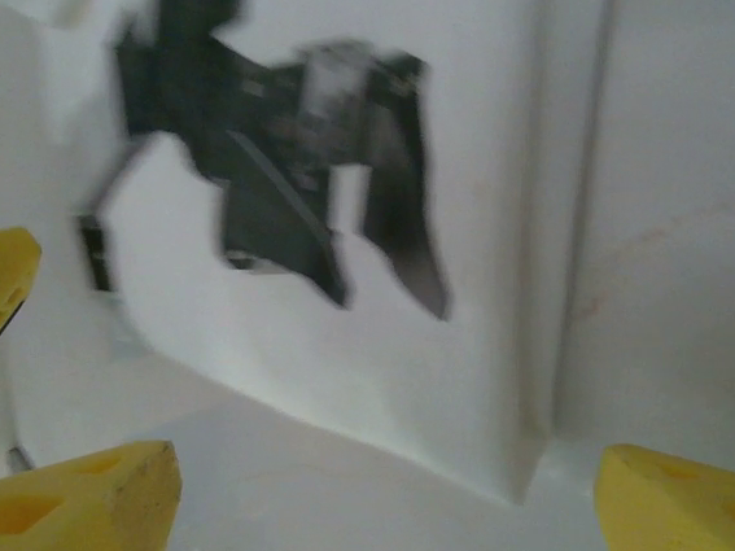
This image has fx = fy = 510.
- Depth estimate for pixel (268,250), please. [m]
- 0.15 m
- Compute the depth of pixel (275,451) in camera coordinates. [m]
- 0.21 m
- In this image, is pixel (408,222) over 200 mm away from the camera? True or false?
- false
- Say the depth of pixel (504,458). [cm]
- 12 cm
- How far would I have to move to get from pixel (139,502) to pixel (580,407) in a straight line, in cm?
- 9 cm
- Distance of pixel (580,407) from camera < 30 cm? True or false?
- true
